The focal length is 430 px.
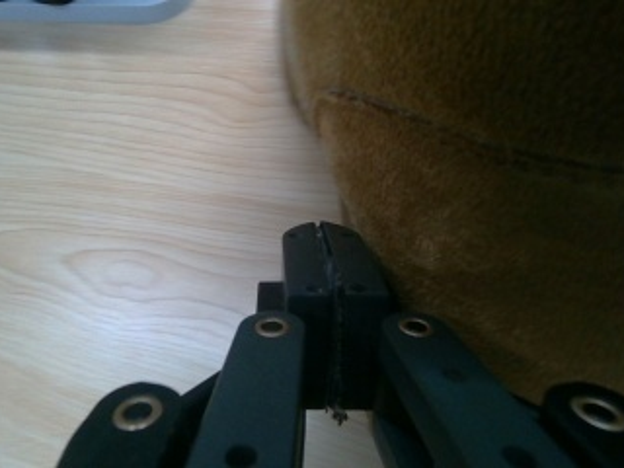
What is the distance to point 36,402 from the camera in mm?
139

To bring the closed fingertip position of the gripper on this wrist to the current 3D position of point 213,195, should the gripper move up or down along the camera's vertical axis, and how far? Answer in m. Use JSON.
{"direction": "up", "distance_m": 0.023}

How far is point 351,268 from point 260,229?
0.307 feet

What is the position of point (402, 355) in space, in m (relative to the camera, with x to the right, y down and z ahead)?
(0.013, 0.018, 0.065)

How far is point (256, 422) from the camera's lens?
0.05 m

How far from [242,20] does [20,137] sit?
0.510 feet

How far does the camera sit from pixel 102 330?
0.15 m

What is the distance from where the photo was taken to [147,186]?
0.641 ft

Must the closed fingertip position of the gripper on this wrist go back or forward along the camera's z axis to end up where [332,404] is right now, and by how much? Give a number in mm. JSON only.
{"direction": "back", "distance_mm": 31}

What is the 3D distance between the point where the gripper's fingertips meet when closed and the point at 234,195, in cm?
8.6

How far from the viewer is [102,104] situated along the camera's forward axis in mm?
237

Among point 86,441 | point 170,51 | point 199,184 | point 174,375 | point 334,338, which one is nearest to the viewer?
point 86,441

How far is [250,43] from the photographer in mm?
260

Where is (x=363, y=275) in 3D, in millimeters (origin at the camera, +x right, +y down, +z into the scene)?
(10, 8, 85)

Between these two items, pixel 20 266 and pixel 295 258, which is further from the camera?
pixel 20 266

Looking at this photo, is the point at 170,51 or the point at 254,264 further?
the point at 170,51

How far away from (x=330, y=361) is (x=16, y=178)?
0.677ft

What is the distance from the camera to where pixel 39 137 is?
0.733 feet

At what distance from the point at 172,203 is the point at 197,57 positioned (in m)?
0.12

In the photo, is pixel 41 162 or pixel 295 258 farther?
pixel 41 162

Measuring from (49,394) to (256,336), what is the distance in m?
0.12

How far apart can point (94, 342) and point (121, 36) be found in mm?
224

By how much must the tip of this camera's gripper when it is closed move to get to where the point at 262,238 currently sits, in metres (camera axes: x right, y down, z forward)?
(-0.021, -0.004, 0.060)

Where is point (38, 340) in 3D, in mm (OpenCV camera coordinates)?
(-104, 40, 153)

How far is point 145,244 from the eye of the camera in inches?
6.92

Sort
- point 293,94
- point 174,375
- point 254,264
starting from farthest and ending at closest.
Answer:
point 293,94, point 254,264, point 174,375

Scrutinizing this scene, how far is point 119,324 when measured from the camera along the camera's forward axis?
15.5 cm
